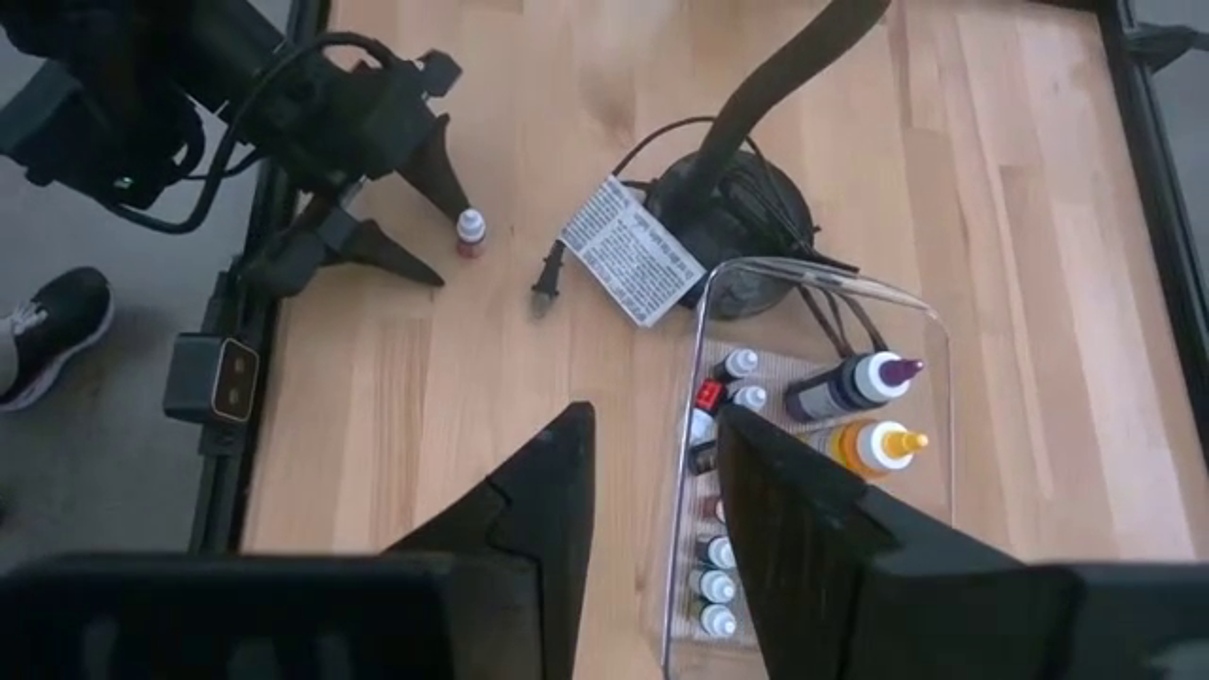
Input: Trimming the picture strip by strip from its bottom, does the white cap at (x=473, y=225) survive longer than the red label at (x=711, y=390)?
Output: yes
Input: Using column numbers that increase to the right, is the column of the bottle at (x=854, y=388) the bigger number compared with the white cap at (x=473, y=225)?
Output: yes
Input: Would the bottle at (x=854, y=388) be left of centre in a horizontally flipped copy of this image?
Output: yes
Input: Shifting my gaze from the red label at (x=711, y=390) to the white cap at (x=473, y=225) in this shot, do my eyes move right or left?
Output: left
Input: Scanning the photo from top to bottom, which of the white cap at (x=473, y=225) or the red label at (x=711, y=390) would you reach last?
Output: the red label
